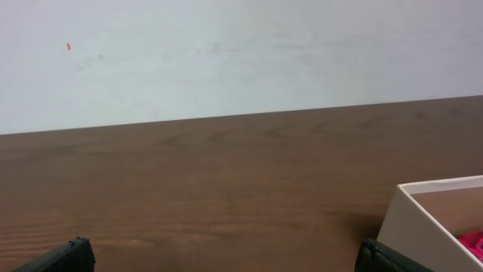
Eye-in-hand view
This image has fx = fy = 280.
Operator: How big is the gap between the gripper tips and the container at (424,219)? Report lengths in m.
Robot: Roughly 0.185 m.
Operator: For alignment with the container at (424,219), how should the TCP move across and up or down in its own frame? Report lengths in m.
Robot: Right: 0.150 m, then down: 0.059 m.
